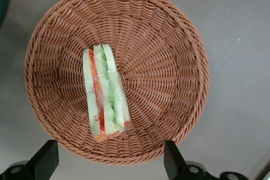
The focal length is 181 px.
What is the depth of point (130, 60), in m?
0.310
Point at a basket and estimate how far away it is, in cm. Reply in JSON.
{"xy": [171, 64], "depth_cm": 31.0}
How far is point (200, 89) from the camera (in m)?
0.271
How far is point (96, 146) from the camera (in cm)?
33.0
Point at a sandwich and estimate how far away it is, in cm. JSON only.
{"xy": [105, 94], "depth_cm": 24.6}
